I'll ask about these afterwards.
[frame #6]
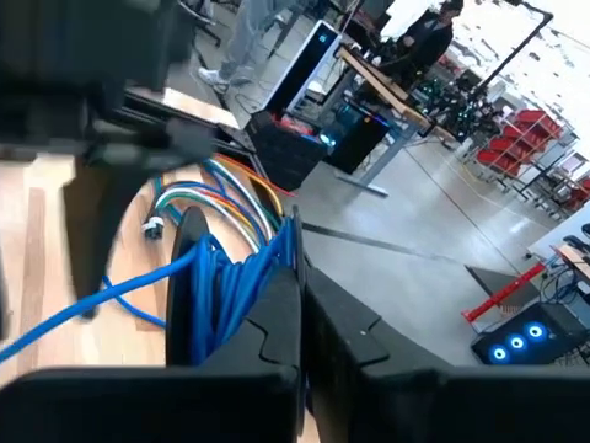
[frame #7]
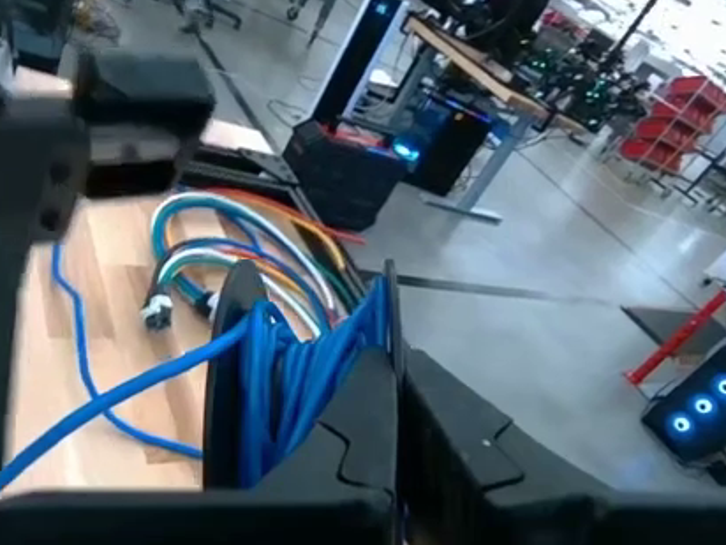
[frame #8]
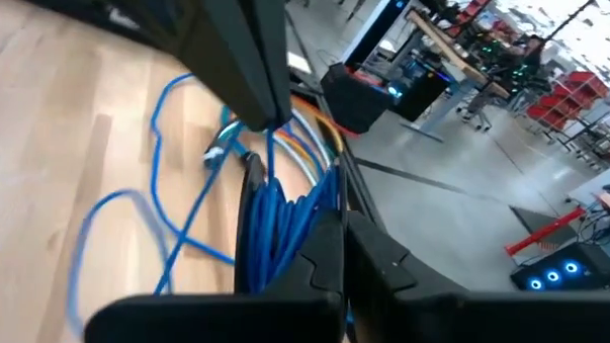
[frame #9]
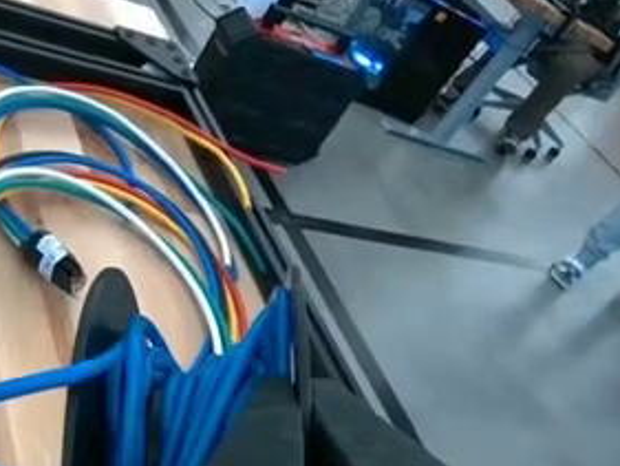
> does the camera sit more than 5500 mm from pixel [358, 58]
no
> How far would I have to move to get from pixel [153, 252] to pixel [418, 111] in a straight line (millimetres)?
approx. 2983 mm
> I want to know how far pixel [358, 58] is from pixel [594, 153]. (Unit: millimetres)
approx. 2251 mm
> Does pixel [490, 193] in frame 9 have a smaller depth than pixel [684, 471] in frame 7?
no
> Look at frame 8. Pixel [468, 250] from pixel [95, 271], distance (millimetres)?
approx. 2363 mm
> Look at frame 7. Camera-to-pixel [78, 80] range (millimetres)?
approx. 149 mm
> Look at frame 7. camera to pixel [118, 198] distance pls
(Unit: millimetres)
approx. 192 mm
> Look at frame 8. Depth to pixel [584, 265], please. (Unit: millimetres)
approx. 1911 mm
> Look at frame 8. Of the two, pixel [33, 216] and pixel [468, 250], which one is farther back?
pixel [468, 250]
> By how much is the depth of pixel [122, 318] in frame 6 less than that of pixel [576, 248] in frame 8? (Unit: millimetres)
1646 mm
